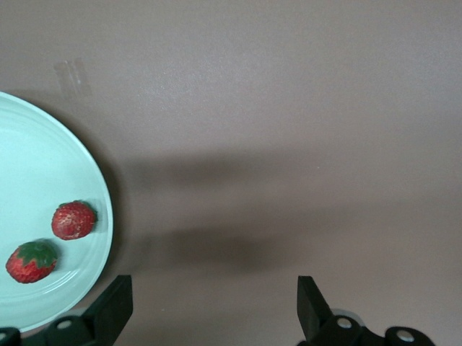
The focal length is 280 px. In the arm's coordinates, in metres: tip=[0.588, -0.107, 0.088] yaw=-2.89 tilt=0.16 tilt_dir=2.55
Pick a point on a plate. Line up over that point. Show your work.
Plate: at (43, 166)
Where the gripper would land: (211, 223)
Error right in the picture ≈ -0.135 m
Error up in the picture ≈ 0.060 m
Picture right, in the arm's axes = (cos(yaw), sin(yaw)) = (cos(-2.89), sin(-2.89)) = (-0.969, -0.249)
Picture up, in the arm's axes = (-sin(yaw), cos(yaw)) = (0.249, -0.969)
Move = error right × picture right + error up × picture up = -0.135 × (-0.969, -0.249) + 0.060 × (0.249, -0.969) = (0.146, -0.025) m
New position = tip + move = (0.588, -0.107) + (0.146, -0.025) = (0.734, -0.132) m
Length of the move = √(0.146² + (-0.025)²) = 0.148 m
Lined up before the move (within 0.02 m)? 0.148 ≥ 0.02, so no
